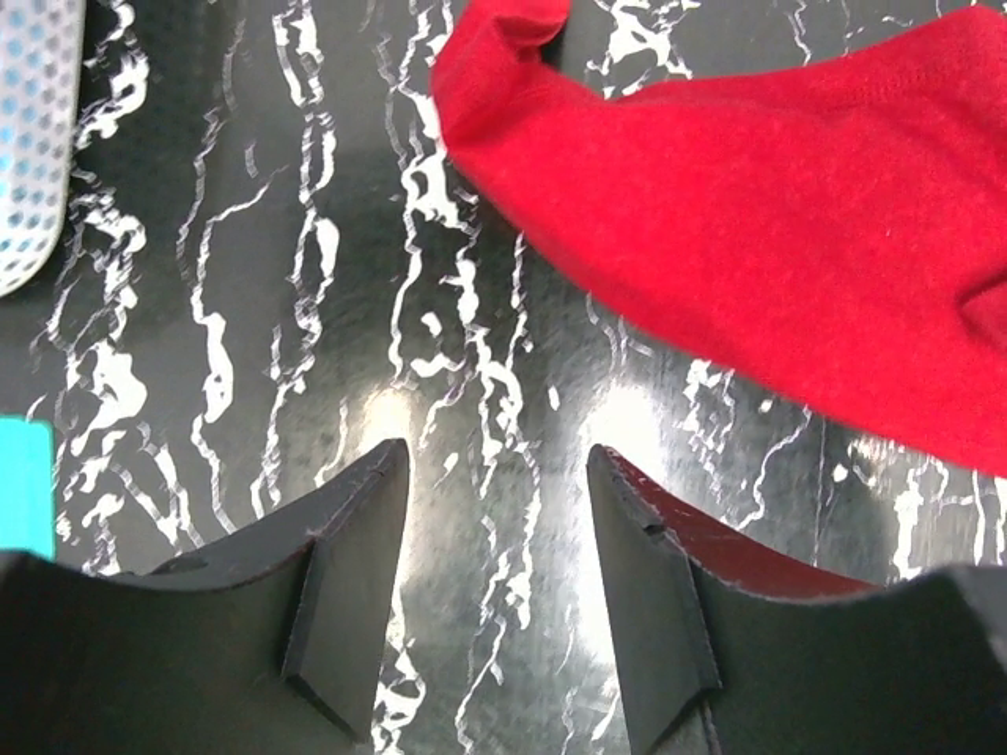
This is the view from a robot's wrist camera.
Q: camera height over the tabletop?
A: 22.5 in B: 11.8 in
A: B
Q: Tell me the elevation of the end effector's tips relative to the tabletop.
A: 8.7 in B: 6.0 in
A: B
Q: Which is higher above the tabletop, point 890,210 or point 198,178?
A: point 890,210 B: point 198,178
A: A
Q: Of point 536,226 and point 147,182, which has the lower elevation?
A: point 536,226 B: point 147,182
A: B
